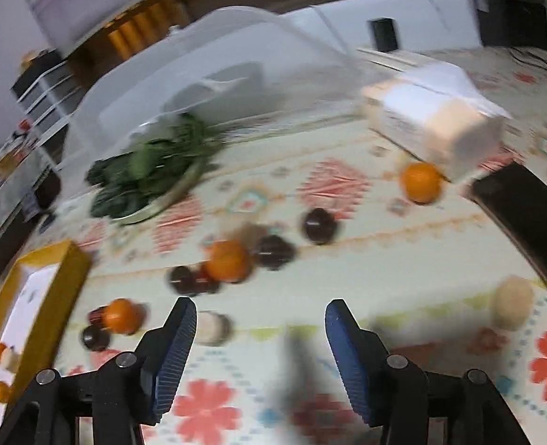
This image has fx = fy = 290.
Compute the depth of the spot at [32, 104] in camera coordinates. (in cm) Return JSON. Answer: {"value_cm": 108.9}
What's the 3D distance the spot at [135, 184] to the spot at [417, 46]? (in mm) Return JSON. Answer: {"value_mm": 832}
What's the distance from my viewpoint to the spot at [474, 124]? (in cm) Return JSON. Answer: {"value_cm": 19.2}
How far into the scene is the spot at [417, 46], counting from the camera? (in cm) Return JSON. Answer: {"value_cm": 65.7}
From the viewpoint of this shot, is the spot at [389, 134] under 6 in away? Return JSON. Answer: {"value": false}
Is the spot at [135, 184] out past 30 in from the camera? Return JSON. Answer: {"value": false}
